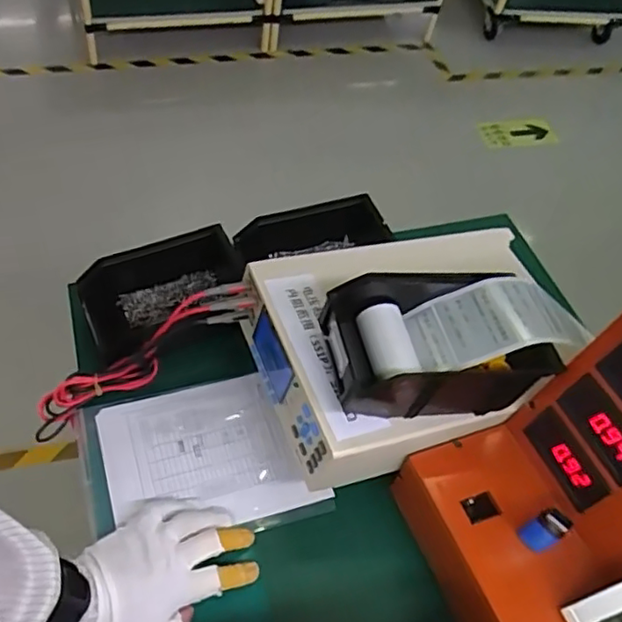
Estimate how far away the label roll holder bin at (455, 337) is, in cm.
53.3
